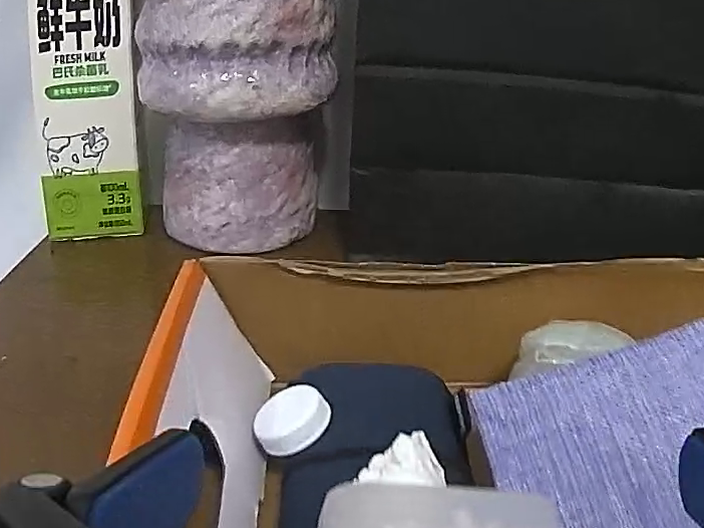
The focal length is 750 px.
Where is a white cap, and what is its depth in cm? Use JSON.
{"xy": [291, 420], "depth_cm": 27.2}
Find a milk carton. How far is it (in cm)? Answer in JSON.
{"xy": [85, 81], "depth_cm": 45.1}
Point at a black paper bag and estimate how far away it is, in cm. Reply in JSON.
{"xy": [565, 11], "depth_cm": 43.0}
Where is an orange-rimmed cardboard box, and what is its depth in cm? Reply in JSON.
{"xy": [168, 342], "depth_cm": 24.9}
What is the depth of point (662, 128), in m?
0.455
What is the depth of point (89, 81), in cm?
45.1
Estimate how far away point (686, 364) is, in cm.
25.8
